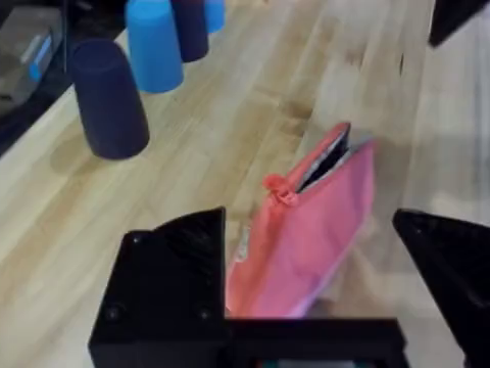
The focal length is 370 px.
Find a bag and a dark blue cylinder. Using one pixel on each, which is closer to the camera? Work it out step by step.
Bag: pixel (314, 210), depth ≈ 33.7 cm
Dark blue cylinder: pixel (112, 116), depth ≈ 39.4 cm
Comparison: 33.7 < 39.4
Closer: bag
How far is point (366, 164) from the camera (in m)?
0.367
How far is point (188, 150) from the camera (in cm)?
45.7
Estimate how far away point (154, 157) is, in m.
0.448
